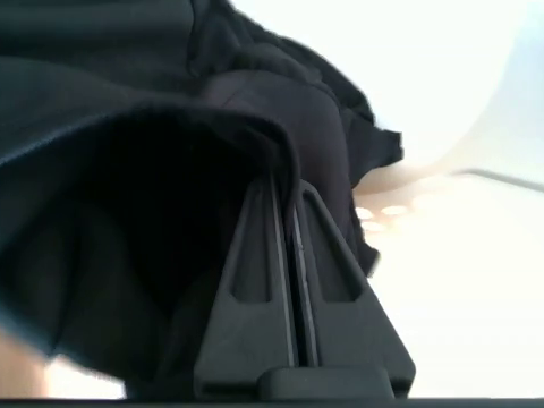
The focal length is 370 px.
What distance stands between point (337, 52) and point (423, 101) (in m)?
0.100

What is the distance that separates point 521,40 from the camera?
0.341m

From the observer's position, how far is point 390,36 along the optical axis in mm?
367

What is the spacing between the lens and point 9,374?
1.558ft

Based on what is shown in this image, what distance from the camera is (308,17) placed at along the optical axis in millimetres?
367

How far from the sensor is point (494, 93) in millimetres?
354

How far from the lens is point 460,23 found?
361 mm

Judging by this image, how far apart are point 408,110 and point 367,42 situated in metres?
0.080

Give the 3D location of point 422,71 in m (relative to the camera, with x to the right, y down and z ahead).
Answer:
(0.150, -0.131, 0.372)

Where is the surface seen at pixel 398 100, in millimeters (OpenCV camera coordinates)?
(130, -106, 384)

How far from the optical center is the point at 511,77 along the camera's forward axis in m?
0.342

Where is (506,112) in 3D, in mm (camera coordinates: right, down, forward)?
(214, -83, 344)

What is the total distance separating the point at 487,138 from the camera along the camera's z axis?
0.361m

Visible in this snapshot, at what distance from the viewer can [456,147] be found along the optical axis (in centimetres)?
38.1
